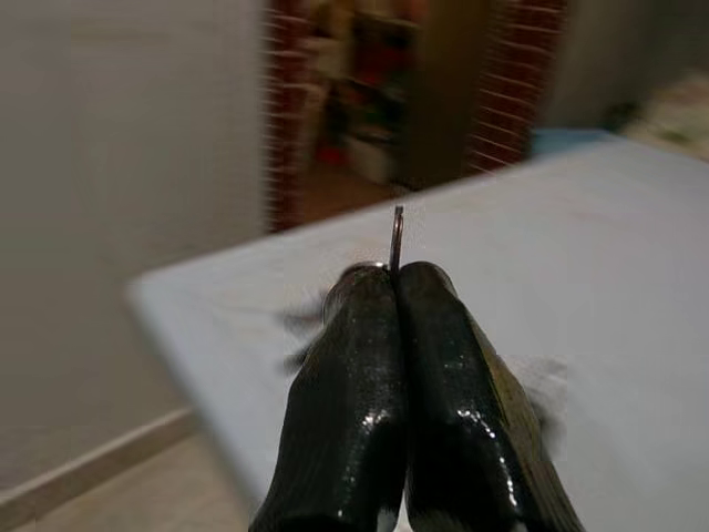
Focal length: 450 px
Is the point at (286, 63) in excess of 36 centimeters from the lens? yes
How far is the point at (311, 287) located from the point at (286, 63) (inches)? roughly 25.7 inches
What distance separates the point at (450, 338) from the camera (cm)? roughly 6.7 centimeters
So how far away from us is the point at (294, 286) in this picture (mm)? roughly 285 millimeters
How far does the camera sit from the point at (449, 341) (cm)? roughly 6.6 centimeters
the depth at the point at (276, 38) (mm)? roughly 795 millimeters
